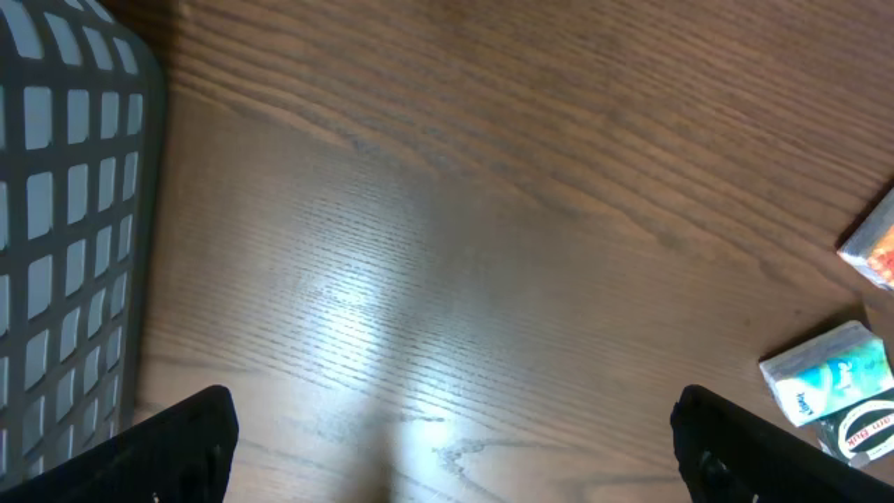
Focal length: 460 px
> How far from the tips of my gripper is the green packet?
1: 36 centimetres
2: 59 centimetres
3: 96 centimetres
1: 36 centimetres
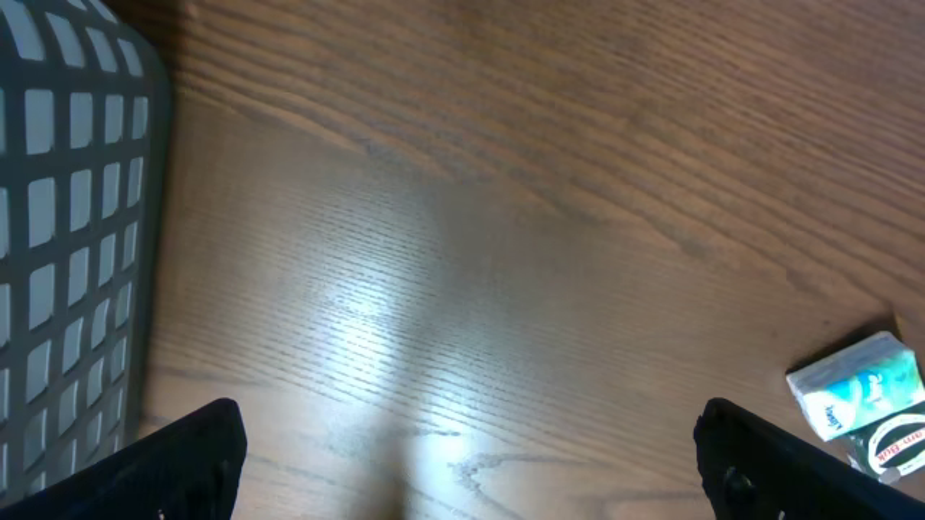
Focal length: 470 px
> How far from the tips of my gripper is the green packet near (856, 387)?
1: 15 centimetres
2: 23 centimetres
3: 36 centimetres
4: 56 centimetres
3: 36 centimetres
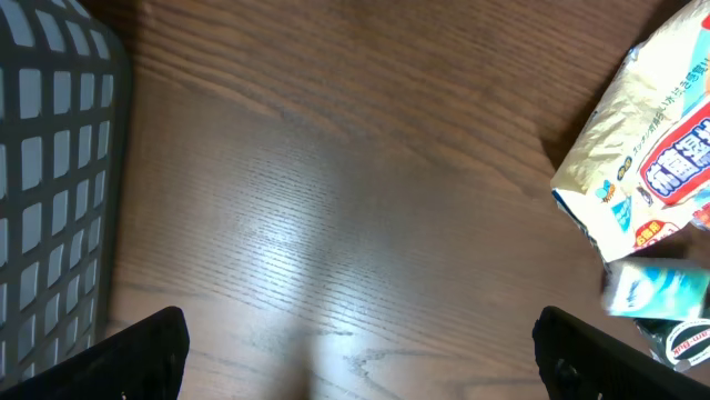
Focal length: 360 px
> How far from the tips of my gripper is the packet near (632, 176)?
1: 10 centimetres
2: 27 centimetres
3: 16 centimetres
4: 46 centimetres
2: 27 centimetres
